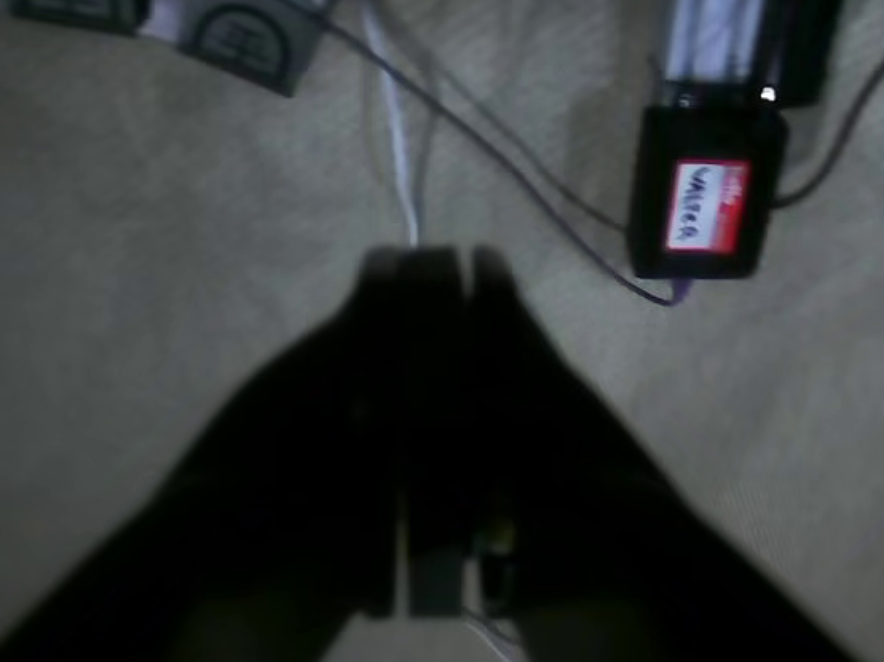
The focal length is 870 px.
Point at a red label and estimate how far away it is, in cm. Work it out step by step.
Pixel: (704, 201)
Edges: (697, 253), (714, 160)
Size in the image = √((714 - 697)² + (253 - 160)²) = 95 px
Real size ≈ 7.0 cm
Depth = focal length × real size / size in the image = 870 × 7.0 / 95 = 64.1 cm
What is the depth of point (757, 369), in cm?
78.3
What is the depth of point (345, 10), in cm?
61.6
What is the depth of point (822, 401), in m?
0.799
